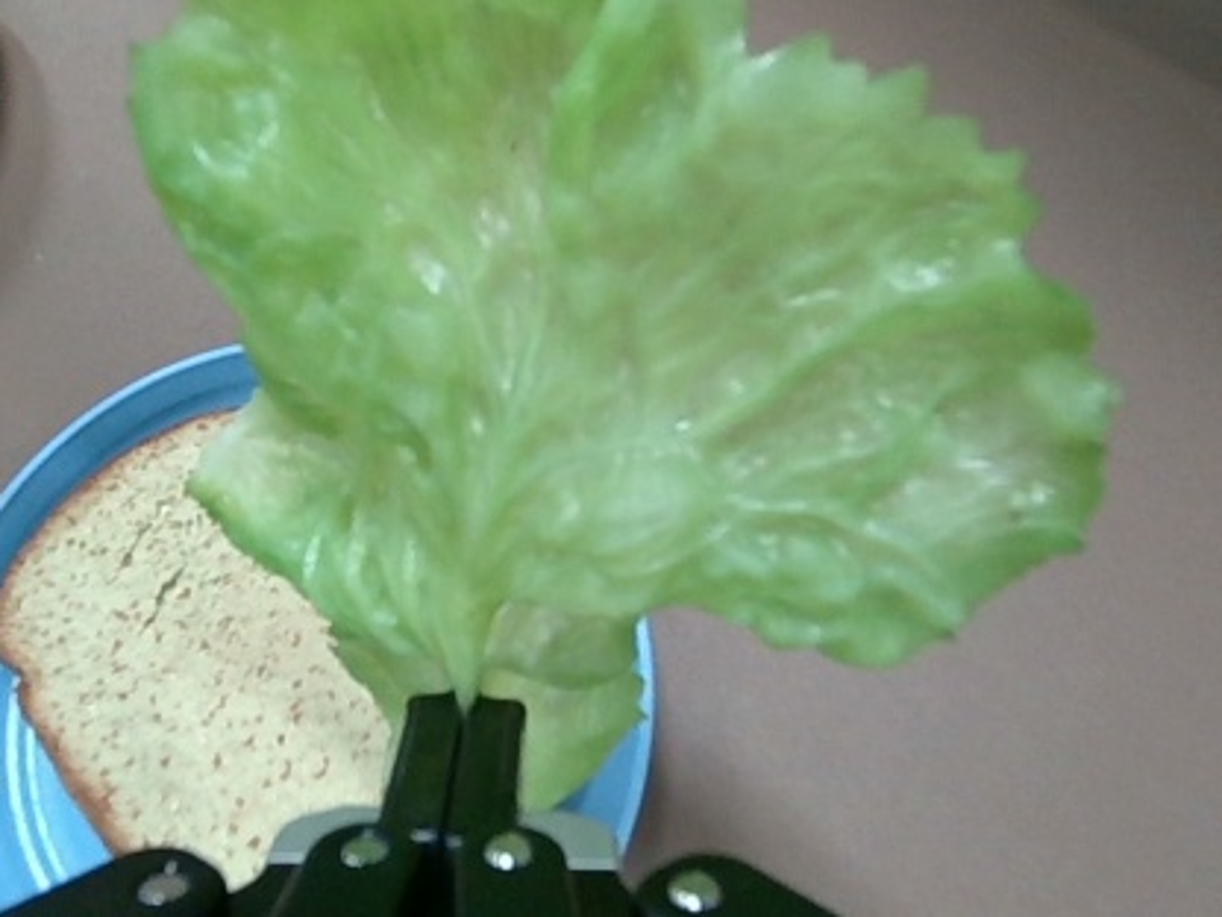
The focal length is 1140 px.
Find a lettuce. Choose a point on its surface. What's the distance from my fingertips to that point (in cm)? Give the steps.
Where the fingertips would meet: pixel (470, 771), depth ≈ 16.4 cm
Lettuce: pixel (638, 315), depth ≈ 14.0 cm
Ahead = object depth − fingertip depth = 14.0 − 16.4 = -2.4 cm
Right of the fingertips ≈ 2.2 cm
Down from the fingertips ≈ -6.5 cm
Total distance = √(ahead² + right² + down²) = √((-2.4)² + 2.2² + (-6.5)²) = 7.3 cm
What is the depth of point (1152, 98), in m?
0.372
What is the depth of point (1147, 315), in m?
0.343
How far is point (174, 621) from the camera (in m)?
0.303
